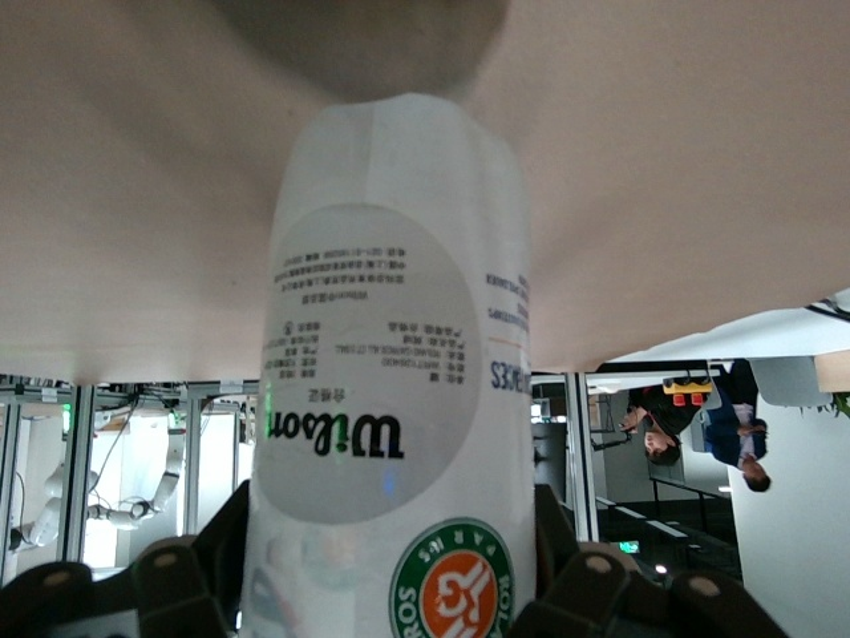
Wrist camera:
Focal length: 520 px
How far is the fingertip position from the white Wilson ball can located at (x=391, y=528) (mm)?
59 millimetres

